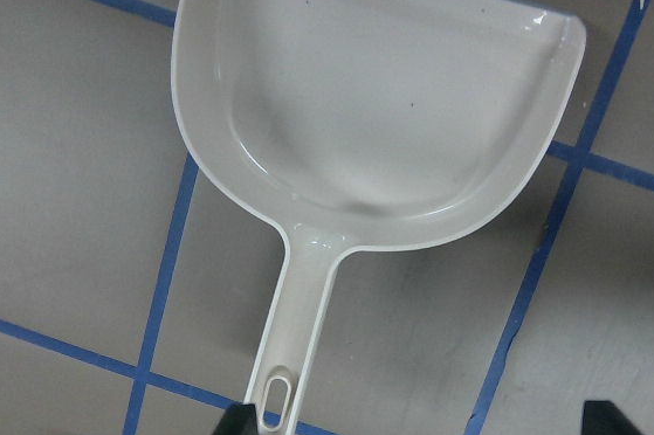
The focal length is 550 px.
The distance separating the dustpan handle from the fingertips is 162 mm.
